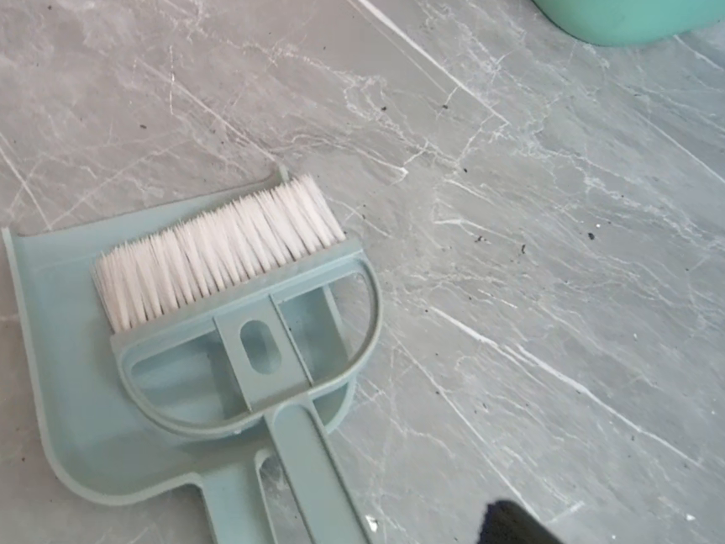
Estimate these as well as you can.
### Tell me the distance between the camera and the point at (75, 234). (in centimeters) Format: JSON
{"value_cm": 23.1}

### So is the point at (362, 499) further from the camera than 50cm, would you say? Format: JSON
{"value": false}

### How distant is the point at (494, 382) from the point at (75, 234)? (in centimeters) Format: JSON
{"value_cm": 19.6}

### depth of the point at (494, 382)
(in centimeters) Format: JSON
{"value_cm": 27.7}

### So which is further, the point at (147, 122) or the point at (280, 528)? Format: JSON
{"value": "point at (147, 122)"}

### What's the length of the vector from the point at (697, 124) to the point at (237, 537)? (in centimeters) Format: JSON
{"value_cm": 32.8}

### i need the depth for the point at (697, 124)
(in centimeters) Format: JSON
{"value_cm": 37.4}

